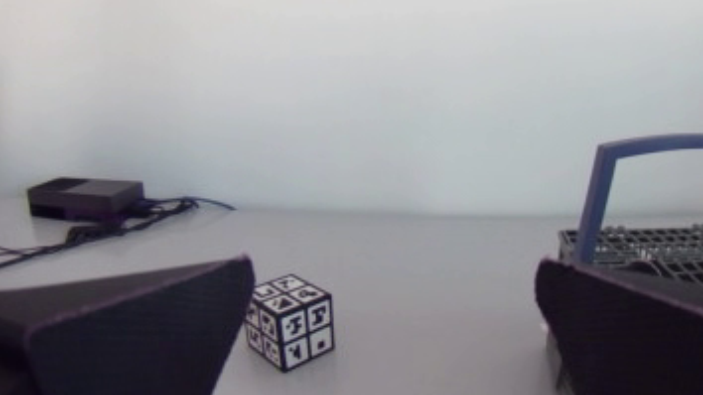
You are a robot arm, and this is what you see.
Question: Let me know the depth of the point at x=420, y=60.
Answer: 0.75 m

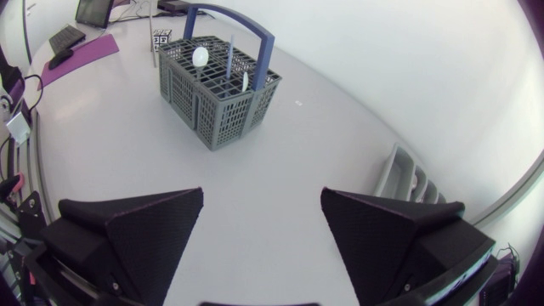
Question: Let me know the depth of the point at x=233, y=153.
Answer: 0.35 m

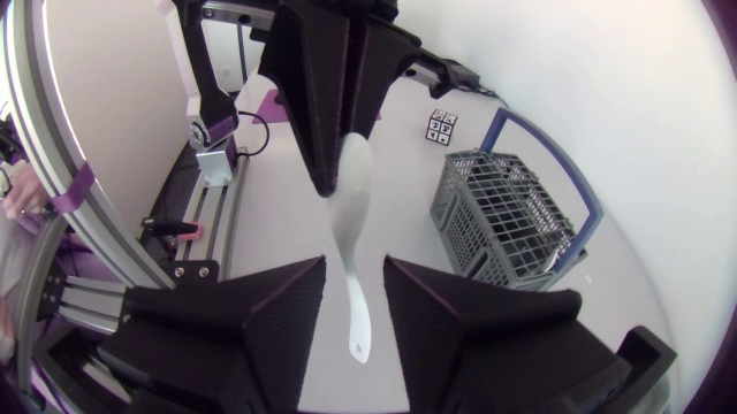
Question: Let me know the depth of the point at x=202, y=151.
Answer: 0.38 m

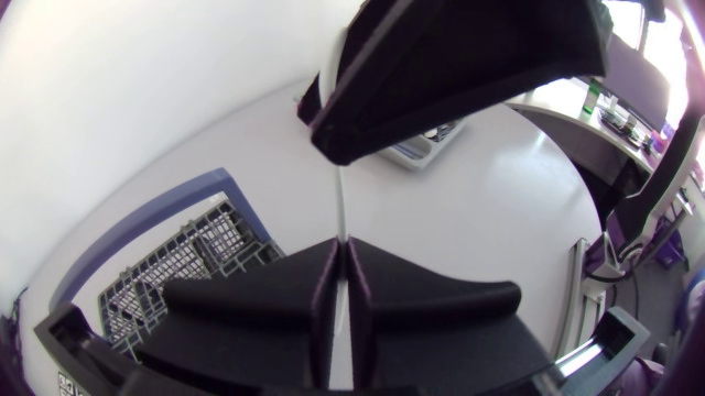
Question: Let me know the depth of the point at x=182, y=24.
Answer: 0.43 m

